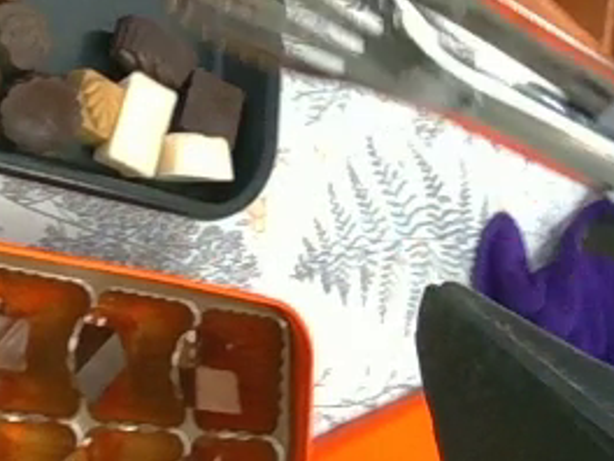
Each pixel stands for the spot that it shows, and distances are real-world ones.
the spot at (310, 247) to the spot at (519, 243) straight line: 15.3 centimeters
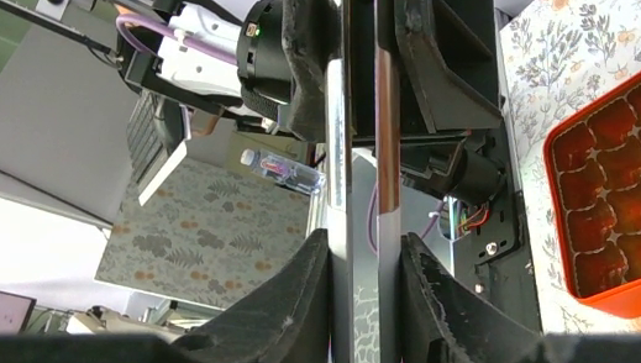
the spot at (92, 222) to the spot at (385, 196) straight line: 239.3 centimeters
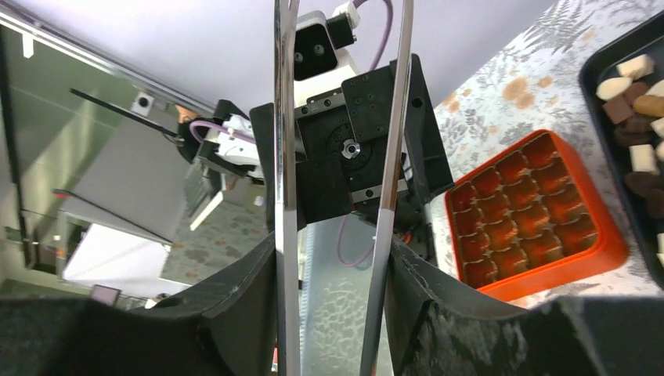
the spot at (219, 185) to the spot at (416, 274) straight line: 81.5 centimeters
